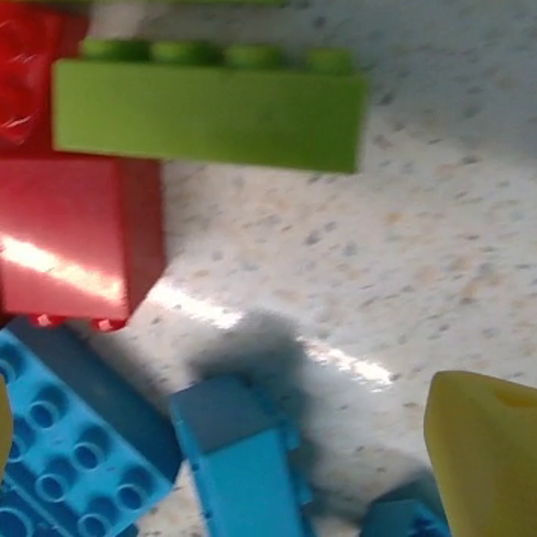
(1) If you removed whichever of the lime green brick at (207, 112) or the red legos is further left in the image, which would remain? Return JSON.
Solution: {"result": "the lime green brick"}
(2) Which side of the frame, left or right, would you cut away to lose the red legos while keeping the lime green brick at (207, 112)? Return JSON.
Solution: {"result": "left"}
